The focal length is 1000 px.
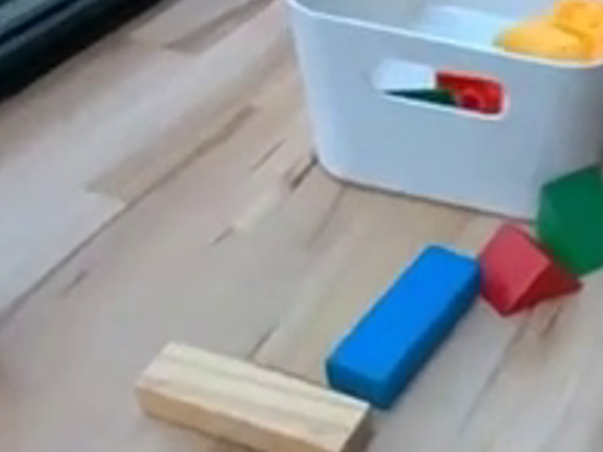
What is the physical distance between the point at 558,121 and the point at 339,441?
16.1 centimetres

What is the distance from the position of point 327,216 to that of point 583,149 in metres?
0.11

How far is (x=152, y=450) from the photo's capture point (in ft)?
1.15

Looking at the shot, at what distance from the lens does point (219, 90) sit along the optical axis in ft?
1.74

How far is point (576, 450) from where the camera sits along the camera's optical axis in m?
0.33

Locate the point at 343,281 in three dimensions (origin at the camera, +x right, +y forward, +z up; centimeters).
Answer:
(1.8, 41.2, -2.2)

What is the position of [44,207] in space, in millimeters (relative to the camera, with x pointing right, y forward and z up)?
(-102, 459, 6)

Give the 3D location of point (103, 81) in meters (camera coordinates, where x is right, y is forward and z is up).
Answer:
(-0.091, 0.541, 0.068)

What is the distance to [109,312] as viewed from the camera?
1.331ft

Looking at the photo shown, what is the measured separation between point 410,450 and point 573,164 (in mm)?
150

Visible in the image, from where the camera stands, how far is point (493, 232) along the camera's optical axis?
43.3cm

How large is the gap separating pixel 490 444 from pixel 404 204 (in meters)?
0.14

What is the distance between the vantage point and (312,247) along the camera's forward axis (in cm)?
43.0

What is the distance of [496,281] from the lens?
39.3cm

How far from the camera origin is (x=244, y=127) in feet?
1.66

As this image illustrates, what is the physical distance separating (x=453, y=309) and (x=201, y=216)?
125 mm

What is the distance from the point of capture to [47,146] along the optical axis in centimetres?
49.7
